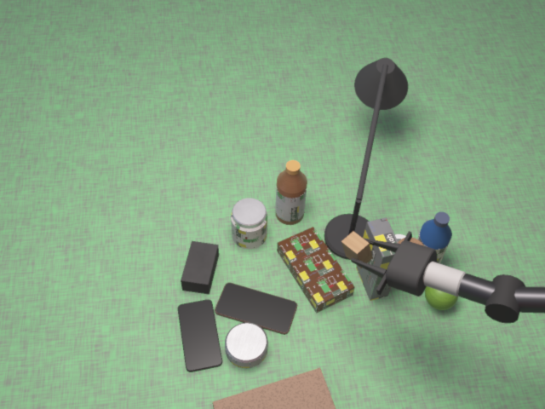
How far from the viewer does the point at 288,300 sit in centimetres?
135.9

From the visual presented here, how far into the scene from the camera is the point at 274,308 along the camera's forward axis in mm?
1347

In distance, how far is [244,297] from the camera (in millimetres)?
1361

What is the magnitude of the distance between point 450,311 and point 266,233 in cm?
43.1

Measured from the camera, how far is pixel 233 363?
1.273 meters

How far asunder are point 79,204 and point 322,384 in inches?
27.26

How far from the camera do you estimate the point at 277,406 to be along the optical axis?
120.2 cm

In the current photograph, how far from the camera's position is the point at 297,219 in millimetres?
1471

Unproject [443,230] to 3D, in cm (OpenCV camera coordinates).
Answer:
(34.7, 5.3, 130.3)

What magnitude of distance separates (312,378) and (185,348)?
0.855 ft

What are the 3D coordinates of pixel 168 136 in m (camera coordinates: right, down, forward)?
(-0.259, -0.169, 1.633)

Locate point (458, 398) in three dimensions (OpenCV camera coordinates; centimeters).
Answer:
(36.2, 37.8, 124.8)

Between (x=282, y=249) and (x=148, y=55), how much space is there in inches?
29.25

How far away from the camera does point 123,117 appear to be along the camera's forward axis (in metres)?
1.668

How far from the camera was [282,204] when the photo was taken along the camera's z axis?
4.682ft

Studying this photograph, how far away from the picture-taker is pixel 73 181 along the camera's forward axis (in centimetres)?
154.4

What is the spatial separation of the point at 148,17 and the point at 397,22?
73.2cm
